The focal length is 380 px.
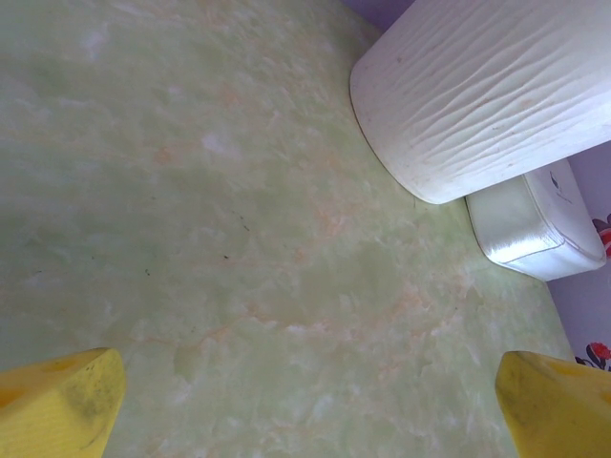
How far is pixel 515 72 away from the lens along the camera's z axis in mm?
313

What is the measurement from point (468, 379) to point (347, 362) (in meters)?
0.174

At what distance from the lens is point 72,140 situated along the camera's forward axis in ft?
0.699

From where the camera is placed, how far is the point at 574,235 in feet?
1.670

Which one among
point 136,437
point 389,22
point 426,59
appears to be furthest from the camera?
point 389,22

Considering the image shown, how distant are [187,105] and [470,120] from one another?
10.07 inches

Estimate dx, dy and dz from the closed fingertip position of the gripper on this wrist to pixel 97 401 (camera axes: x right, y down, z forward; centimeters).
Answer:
(-4.7, 0.8, -1.3)

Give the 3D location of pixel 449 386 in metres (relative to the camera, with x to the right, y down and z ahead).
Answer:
(0.138, 0.152, 0.357)

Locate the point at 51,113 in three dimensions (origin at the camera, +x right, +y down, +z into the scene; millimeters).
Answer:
(-145, -66, 211)

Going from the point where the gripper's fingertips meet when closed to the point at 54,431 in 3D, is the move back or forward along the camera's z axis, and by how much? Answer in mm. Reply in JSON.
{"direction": "back", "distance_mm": 27}

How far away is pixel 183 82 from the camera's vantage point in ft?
0.929

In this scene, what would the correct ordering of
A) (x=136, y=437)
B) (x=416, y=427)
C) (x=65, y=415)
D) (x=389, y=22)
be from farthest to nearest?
(x=389, y=22) > (x=416, y=427) > (x=136, y=437) > (x=65, y=415)

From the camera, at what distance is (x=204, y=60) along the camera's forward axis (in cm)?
30.6

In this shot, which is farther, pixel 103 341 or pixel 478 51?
pixel 478 51

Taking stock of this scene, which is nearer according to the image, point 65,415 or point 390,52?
point 65,415

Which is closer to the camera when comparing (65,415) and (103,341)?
(65,415)

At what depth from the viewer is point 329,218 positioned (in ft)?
1.096

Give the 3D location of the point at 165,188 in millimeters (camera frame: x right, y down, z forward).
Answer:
(-90, -26, 241)

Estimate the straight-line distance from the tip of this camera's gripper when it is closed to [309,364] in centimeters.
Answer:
17.9

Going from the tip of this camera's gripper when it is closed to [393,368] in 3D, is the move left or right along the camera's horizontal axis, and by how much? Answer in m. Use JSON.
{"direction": "right", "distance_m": 0.074}

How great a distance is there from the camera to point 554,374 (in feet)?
0.252

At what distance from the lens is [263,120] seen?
1.069ft

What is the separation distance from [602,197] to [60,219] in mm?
798

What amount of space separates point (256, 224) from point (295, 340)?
0.088m

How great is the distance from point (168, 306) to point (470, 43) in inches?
12.76

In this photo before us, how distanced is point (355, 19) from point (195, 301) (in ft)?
1.581

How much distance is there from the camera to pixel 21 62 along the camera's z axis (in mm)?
211
